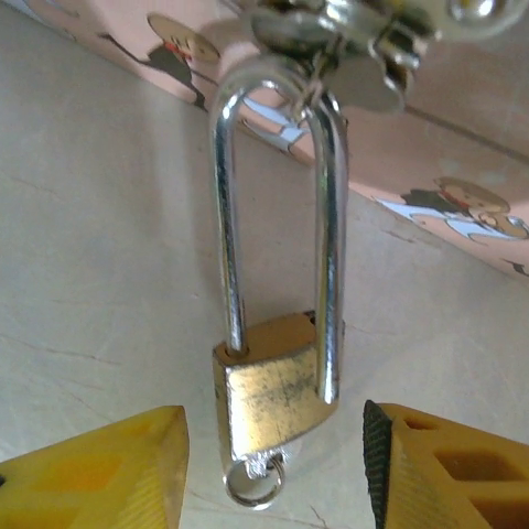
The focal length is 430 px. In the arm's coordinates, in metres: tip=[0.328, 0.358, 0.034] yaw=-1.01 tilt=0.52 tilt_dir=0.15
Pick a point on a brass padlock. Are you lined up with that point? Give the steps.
Brass padlock: at (277, 368)
Where the gripper would land: (277, 429)
Gap right in the image ≈ -0.001 m
Gap up in the image ≈ 0.015 m
Image right, in the arm's axes = (cos(yaw), sin(yaw)) = (cos(-1.01), sin(-1.01)) = (0.532, -0.847)
Image up, in the arm's axes = (-sin(yaw), cos(yaw)) = (0.847, 0.532)
Move = gap right × image right + gap up × image up = -0.001 × (0.532, -0.847) + 0.015 × (0.847, 0.532) = (0.012, 0.009) m
Target = tip + move = (0.328, 0.358) + (0.012, 0.009) = (0.340, 0.367) m
Distance to move = √(0.012² + 0.009²) = 0.015 m
Lined up (within 0.02 m)? 0.015 < 0.02, so yes
